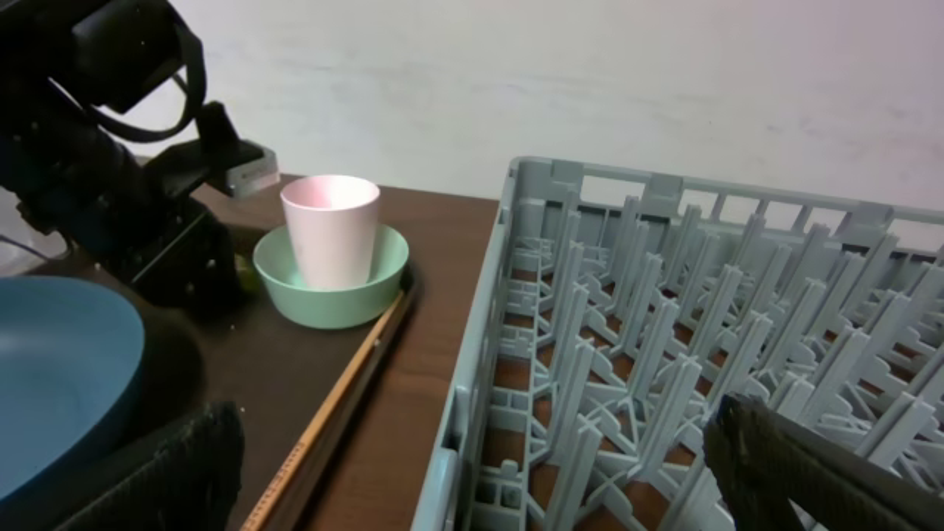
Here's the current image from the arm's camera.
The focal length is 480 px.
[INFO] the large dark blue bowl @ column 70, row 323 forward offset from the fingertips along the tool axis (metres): 0.197
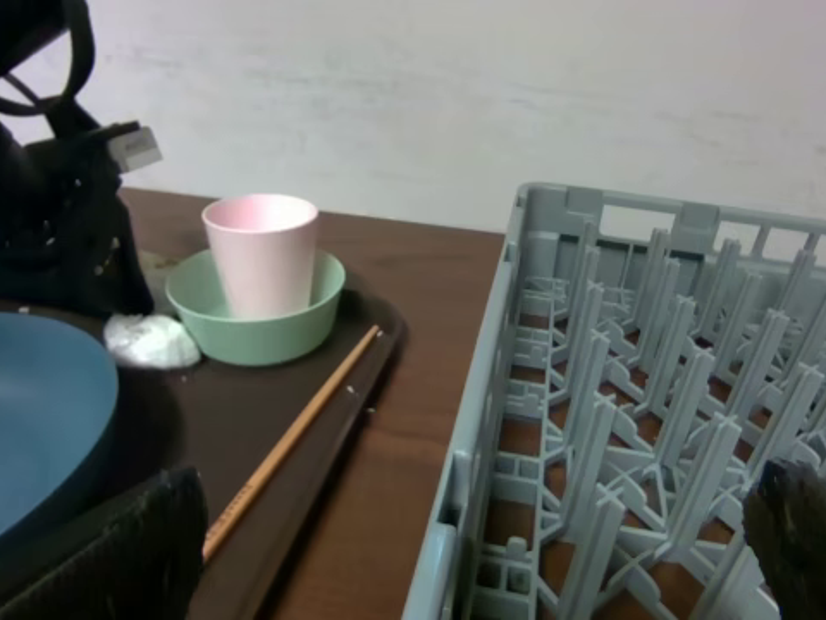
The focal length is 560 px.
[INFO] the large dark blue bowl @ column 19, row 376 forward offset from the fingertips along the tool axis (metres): 0.208
